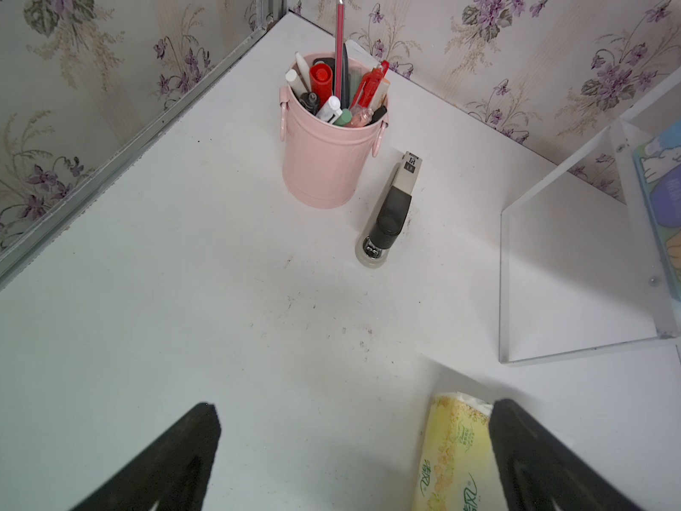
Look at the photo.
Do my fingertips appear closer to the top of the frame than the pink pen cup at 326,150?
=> No.
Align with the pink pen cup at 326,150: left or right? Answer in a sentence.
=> Measured against the claw, the pink pen cup at 326,150 lies left.
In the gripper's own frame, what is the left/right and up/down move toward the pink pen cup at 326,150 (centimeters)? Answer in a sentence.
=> To line the gripper up with the pink pen cup at 326,150 in its own frame, it should move 2.7 cm to the left and 4.8 cm up.
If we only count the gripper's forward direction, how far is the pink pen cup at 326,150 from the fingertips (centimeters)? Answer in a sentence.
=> The along-axis distance from the fingertips to the pink pen cup at 326,150 works out to 20.7 cm.
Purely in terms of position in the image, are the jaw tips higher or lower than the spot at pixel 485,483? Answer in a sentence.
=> The jaw tips are higher in the image.
